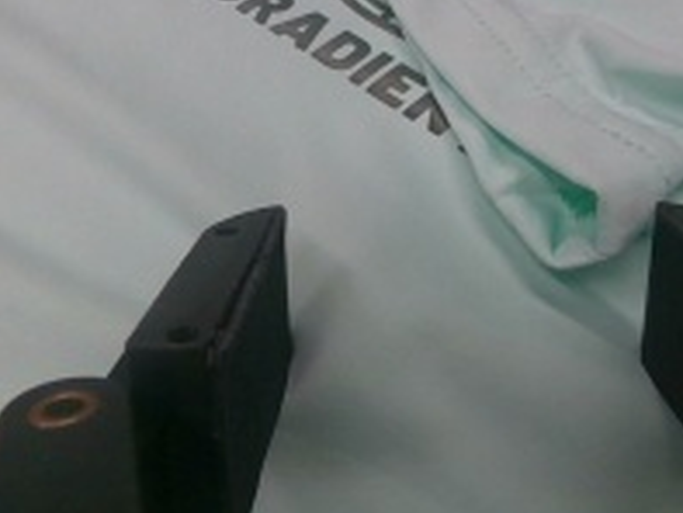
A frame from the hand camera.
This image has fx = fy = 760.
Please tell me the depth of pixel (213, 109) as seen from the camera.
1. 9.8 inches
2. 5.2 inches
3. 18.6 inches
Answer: 2
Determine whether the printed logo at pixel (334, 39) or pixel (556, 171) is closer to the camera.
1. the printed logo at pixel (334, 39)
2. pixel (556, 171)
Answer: 2
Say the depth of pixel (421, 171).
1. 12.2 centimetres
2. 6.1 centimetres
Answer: 1
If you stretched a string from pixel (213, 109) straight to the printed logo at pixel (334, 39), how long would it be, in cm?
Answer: 2.6 centimetres
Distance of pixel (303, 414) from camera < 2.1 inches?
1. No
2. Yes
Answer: 1
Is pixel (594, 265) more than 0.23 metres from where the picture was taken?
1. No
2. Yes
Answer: 1
